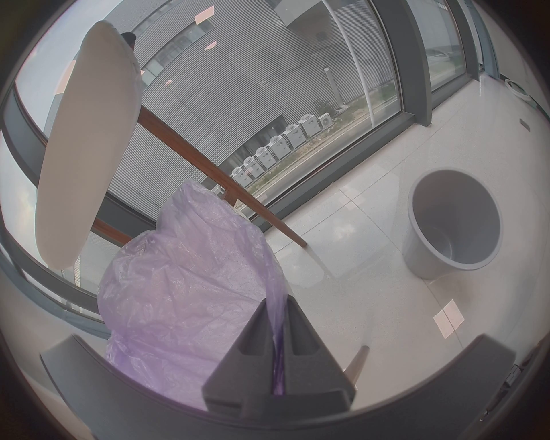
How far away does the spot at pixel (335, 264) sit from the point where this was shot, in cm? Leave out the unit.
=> 48.1
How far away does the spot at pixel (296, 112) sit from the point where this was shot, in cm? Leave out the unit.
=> 49.8
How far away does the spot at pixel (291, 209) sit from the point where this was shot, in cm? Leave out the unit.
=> 68.7
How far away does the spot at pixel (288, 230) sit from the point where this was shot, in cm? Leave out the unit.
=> 47.3
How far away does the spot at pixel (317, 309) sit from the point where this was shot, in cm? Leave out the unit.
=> 43.4
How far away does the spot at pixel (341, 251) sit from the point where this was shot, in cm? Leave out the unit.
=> 49.1
